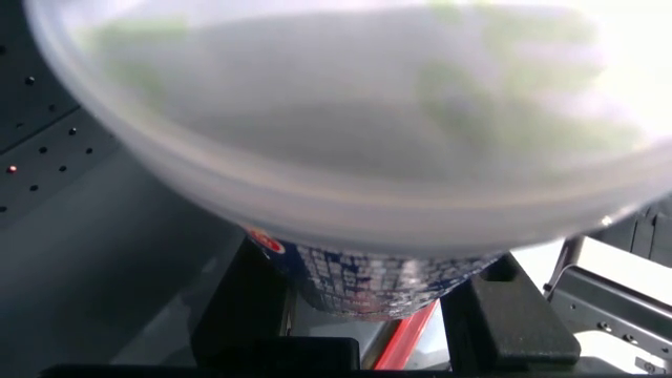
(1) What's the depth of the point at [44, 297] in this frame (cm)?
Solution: 22.4 cm.
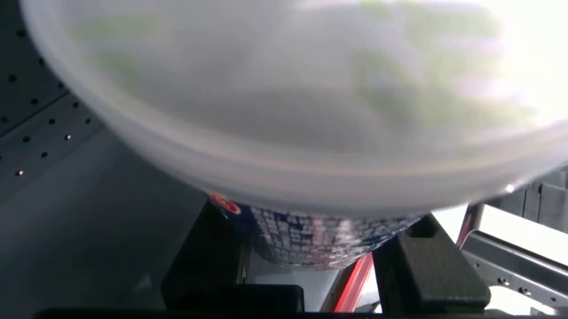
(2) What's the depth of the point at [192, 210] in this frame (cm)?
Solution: 25.7 cm.
